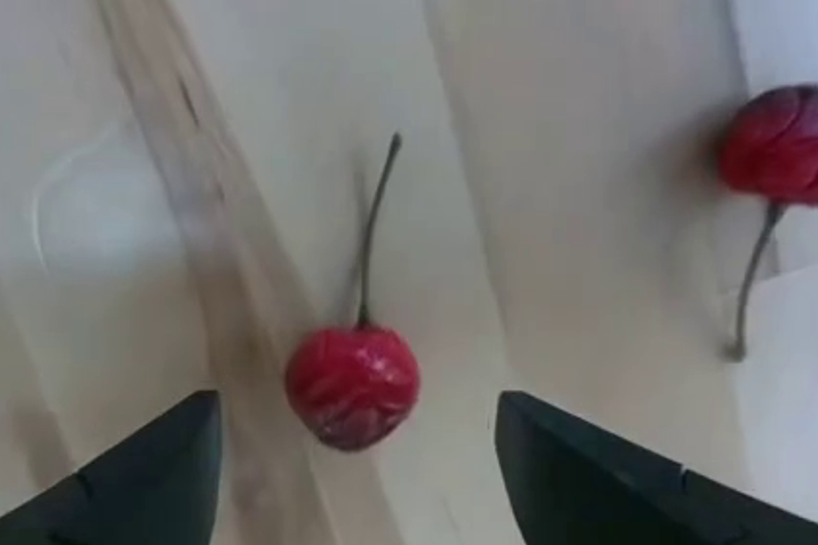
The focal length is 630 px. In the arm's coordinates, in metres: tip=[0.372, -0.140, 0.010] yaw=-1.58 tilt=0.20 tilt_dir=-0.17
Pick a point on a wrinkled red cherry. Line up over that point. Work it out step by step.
Wrinkled red cherry: pixel (356, 385)
Where the gripper would land: (378, 415)
Gap right in the image ≈ -0.003 m
Gap up in the image ≈ 0.006 m
Image right, in the arm's axes = (cos(yaw), sin(yaw)) = (cos(-1.58), sin(-1.58)) = (-0.009, -1.000)
Image up, in the arm's axes = (-sin(yaw), cos(yaw)) = (1.000, -0.009)
Move = gap right * image right + gap up * image up = -0.003 * (-0.009, -1.000) + 0.006 * (1.000, -0.009) = (0.006, 0.003) m
Goal = tip + move = (0.372, -0.140) + (0.006, 0.003) = (0.378, -0.137) m
Distance to move = sqrt(0.006^2 + 0.003^2) = 0.007 m
Lined up before moving (within 0.02 m)? 0.007 < 0.02, so yes
